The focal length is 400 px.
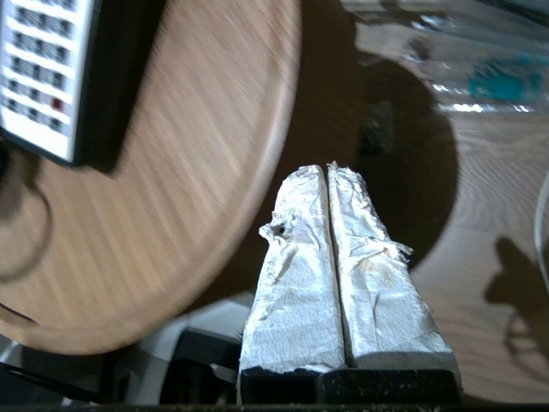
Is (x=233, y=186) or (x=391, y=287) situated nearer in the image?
(x=391, y=287)

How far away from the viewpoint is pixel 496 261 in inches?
27.82

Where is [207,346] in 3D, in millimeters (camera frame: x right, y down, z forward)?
(-108, 226, 644)

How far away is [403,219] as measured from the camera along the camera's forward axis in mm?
780

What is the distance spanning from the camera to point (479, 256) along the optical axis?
719mm

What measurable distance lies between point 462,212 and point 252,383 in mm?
751

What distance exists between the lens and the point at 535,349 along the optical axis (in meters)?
0.691

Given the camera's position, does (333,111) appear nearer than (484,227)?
Yes

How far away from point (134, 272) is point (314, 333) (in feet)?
0.698

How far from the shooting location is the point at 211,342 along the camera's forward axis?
25.26 inches

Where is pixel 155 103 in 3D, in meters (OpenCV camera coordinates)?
(-0.076, -0.065, 0.256)

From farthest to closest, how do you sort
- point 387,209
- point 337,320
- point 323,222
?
point 387,209
point 323,222
point 337,320

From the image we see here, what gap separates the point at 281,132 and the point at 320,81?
0.055 metres

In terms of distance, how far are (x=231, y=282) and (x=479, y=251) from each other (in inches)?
24.30

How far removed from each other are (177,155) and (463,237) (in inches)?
25.35

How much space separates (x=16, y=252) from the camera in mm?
319

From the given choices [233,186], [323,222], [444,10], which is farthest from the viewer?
[444,10]

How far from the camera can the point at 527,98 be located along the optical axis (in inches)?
24.10

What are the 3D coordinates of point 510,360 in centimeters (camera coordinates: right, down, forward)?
(43.8, 28.7, 71.2)

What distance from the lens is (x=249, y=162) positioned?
21.9cm

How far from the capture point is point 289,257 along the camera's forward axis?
0.283ft

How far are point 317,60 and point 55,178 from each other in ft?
0.685
